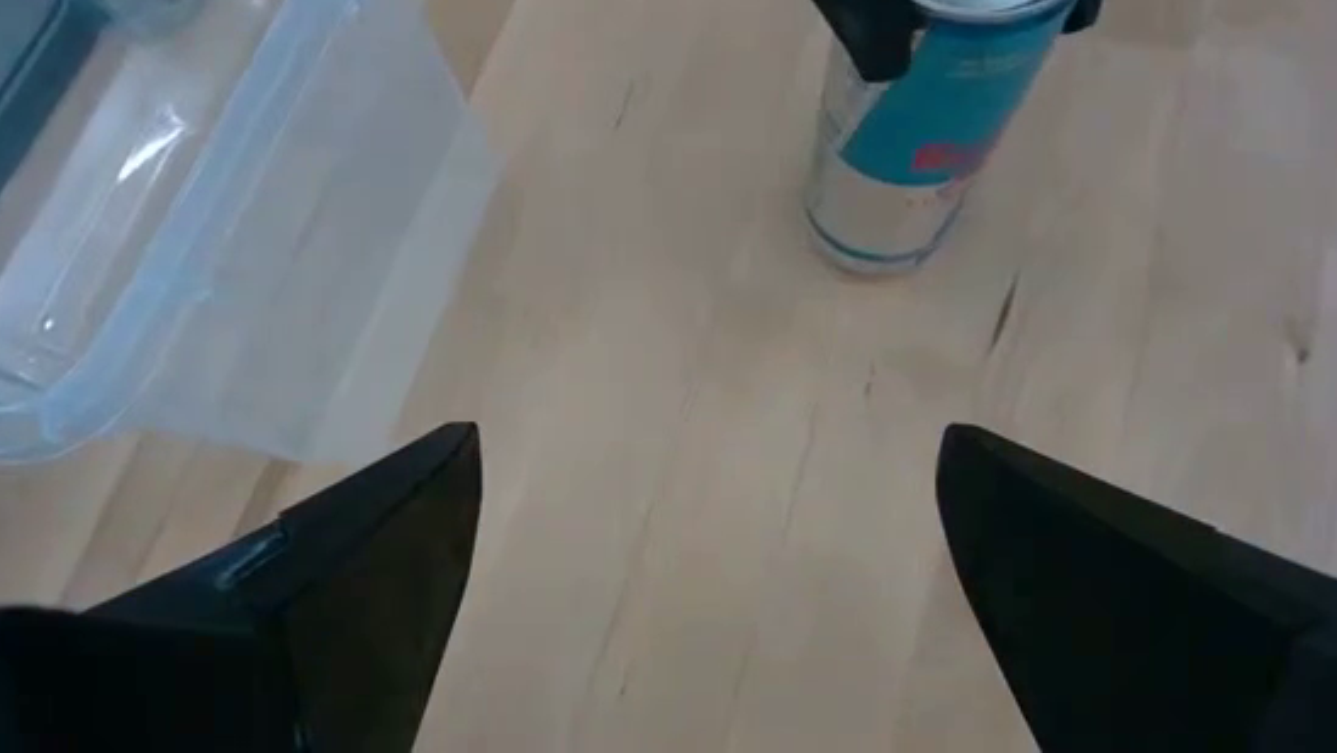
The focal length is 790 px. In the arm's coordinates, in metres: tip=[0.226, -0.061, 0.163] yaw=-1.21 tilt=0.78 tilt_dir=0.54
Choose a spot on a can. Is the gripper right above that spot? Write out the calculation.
Can: at (933, 96)
Spot straight below the gripper: (734, 582)
Gap right in the picture ≈ 0.058 m
Gap up in the picture ≈ 0.098 m
Picture right, in the arm's axes = (cos(yaw), sin(yaw)) = (cos(-1.21), sin(-1.21)) = (0.353, -0.936)
Picture up, in the arm's axes = (-sin(yaw), cos(yaw)) = (0.936, 0.353)
Move = gap right · picture right + gap up · picture up = 0.058 · (0.353, -0.936) + 0.098 · (0.936, 0.353) = (0.112, -0.020) m
Target = tip + move = (0.226, -0.061) + (0.112, -0.020) = (0.338, -0.081) m
Distance to move = √(0.112² + (-0.020)²) = 0.114 m
Lined up (within 0.02 m)? 0.114 ≥ 0.02, so no
